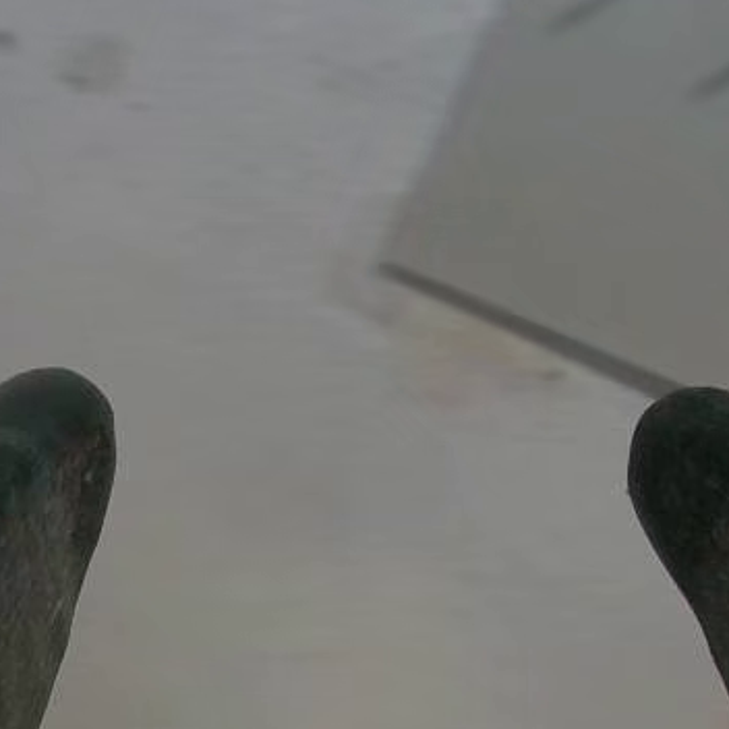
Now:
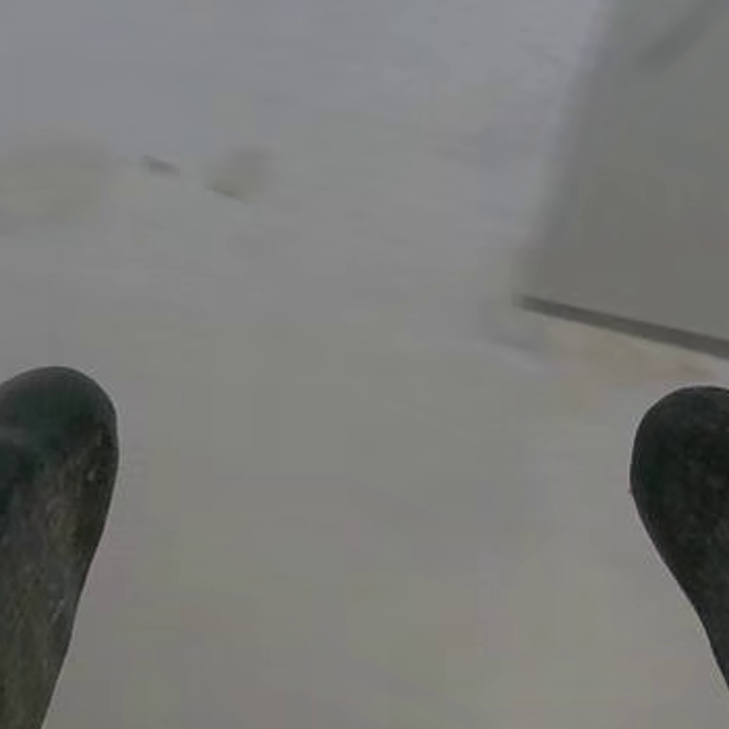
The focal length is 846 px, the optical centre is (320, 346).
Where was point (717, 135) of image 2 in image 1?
[617, 122]
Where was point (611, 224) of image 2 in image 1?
[493, 199]
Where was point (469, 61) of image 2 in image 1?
out of view
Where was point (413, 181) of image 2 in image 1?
[287, 112]
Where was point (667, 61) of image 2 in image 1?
[578, 30]
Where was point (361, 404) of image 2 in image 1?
[195, 354]
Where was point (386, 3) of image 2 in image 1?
out of view
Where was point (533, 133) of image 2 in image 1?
[425, 83]
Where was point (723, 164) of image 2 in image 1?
[618, 155]
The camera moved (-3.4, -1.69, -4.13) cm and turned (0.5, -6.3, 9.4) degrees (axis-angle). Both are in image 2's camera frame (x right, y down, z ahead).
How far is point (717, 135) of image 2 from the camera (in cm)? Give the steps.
Match in image 1: (617, 122)
Lens distortion: small
Without the rotation = (617, 122) rotated by (-0.5, 6.3, -9.4) degrees = (682, 65)
Disparity in y = 65 - 135 = -70 px
Pixels from centre = 65 - 346 = -281 px
Depth = (focal length * move down - pixels from centre * move ahead) / disparity = (846 * (-1.69) - (-281) * (-4.13)) / (-70) = (-1429.74 - 1160.53) / (-70) = -2590.27 / (-70) = 37.0 cm
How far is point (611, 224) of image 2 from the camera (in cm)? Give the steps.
Match in image 1: (493, 199)
Lens distortion: small
Without the rotation = (493, 199) rotated by (-0.5, 6.3, -9.4) degrees = (565, 168)
Disparity in y = 168 - 224 = -56 px
Pixels from centre = 168 - 346 = -178 px
Depth = (focal length * move down - pixels from centre * move ahead) / disparity = (846 * (-1.69) - (-178) * (-4.13)) / (-56) = (-1429.74 - 735.14) / (-56) = -2164.88 / (-56) = 38.7 cm
